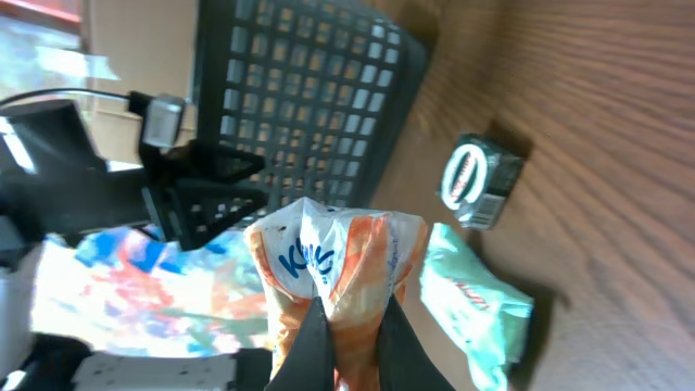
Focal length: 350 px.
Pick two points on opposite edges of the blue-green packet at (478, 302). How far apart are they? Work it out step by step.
True size ≈ 11.6 cm
Edges: (433, 230), (516, 362)
Size in the image = √((516 − 433)² + (362 − 230)²) = 156 px
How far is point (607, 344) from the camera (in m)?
0.180
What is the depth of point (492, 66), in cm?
32.0
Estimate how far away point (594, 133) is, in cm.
20.9
